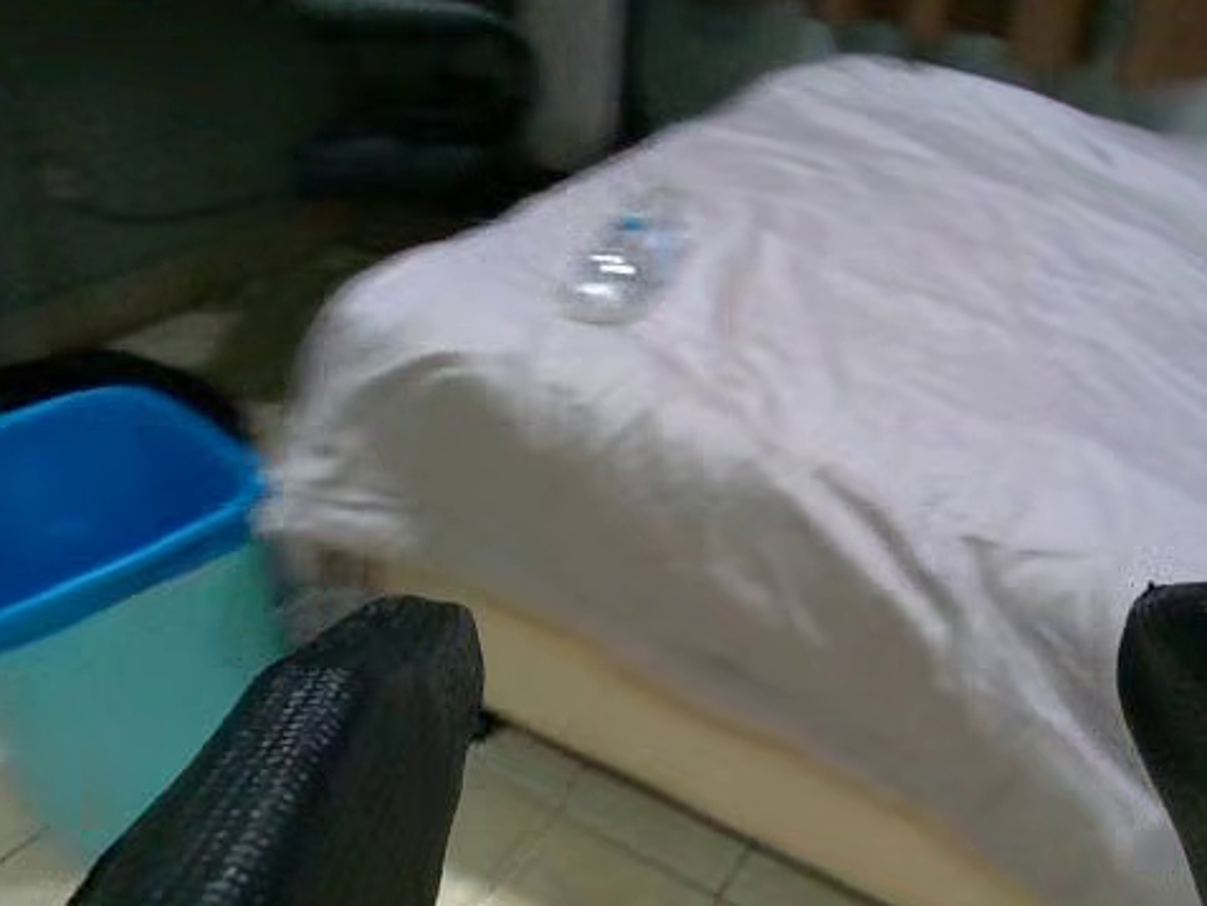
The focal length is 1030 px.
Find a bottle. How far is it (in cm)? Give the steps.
Pixel: (613, 282)
Opposite edges: (600, 238), (662, 286)
Apparent span = √((662 - 600)² + (286 - 238)²) = 78 px
Physical span ≈ 6.0 cm
Distance = focal length × physical span / apparent span = 1030 × 6.0 / 78 = 79.2 cm
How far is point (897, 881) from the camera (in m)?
0.78
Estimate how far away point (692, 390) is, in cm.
70.5
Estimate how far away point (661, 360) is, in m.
0.73
